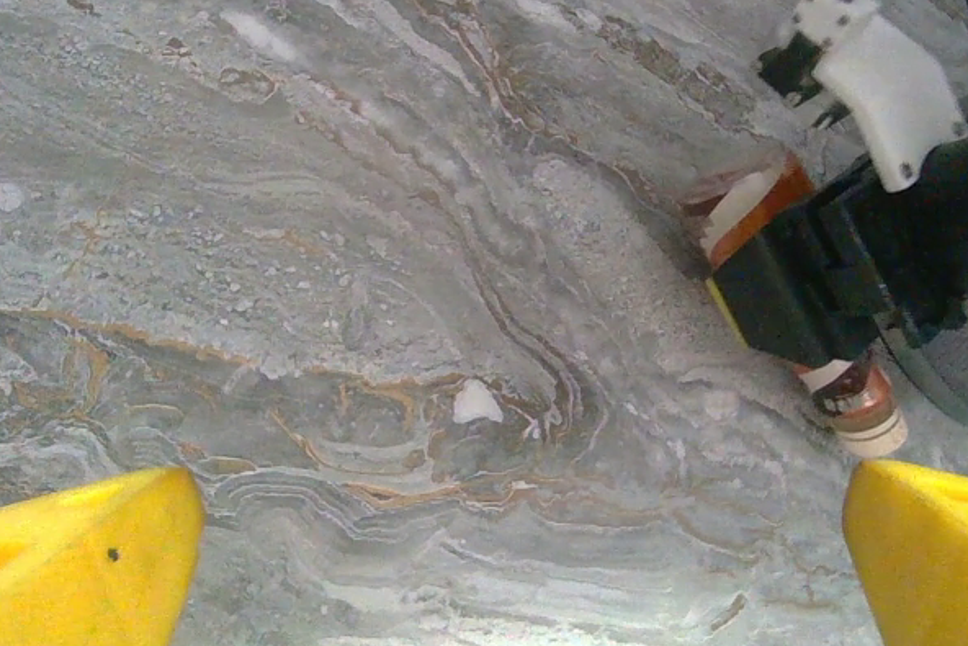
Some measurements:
The left/right displacement of the cap at column 877, row 439 relative to the tool tip is 0.177 m to the right.
Projected onto the approach axis, the distance from the fingertips to the cap at column 877, row 439 comes to 0.177 m.
